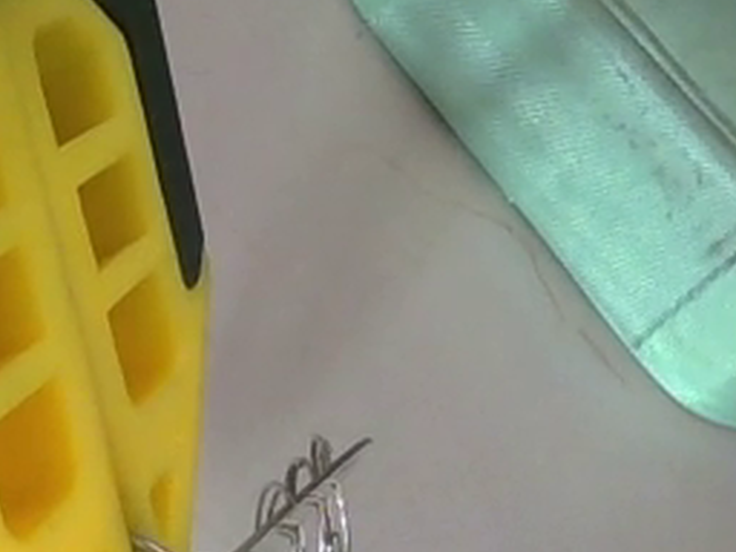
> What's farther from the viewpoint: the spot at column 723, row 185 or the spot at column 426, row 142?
the spot at column 426, row 142
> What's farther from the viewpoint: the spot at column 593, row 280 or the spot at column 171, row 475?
the spot at column 593, row 280
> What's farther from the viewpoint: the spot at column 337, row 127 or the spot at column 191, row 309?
the spot at column 337, row 127
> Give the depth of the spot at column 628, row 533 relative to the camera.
about 14.6 inches
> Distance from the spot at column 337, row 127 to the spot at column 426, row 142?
about 1.4 inches
